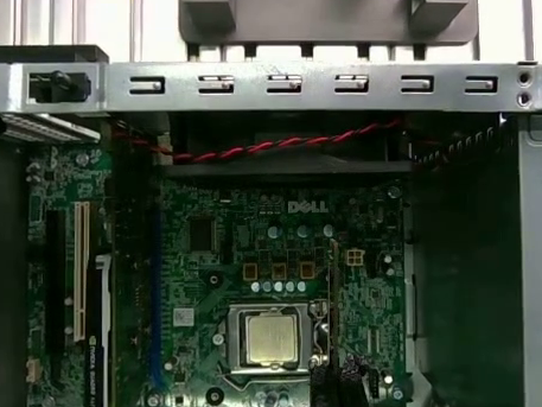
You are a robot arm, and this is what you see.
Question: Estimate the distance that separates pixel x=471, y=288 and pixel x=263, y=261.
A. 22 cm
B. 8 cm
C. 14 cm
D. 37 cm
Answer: C

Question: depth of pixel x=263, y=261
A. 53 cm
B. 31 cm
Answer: B

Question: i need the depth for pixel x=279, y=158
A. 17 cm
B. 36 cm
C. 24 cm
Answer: A

